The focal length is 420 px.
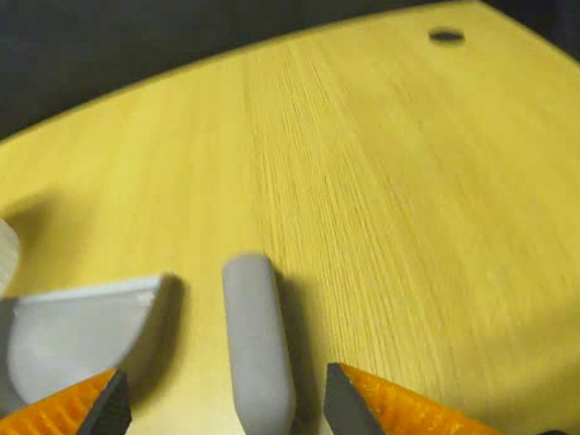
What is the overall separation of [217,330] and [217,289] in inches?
1.33

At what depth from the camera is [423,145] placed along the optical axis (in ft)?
1.07

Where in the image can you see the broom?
(257,382)

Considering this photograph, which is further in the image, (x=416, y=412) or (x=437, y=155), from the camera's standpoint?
(x=437, y=155)

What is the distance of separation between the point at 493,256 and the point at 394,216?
76 mm

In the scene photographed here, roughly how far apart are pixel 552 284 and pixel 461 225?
3.04 inches

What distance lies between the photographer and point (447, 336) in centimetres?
21.2

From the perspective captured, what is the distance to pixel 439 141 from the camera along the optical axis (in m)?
0.33

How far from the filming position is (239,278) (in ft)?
0.74

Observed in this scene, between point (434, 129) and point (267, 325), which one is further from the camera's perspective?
point (434, 129)

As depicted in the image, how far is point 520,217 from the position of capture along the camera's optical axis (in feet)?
0.84

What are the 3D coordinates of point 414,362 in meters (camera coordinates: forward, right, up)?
(0.206, 0.070, -0.085)

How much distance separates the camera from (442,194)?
285 mm

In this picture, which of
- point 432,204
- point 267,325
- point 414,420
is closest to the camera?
point 414,420

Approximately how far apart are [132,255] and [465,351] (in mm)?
251

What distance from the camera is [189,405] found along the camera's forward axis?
213 mm

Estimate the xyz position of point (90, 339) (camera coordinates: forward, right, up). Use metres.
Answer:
(0.256, -0.136, -0.096)

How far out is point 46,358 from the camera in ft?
0.82
